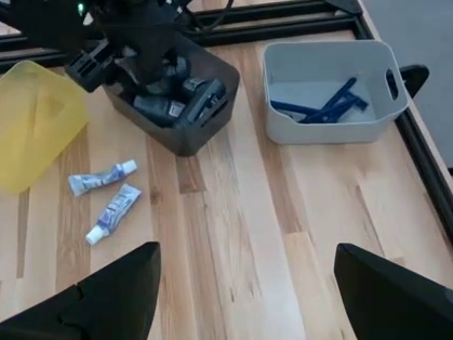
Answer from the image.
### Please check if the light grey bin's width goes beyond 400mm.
No.

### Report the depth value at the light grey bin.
Approximately 574mm.

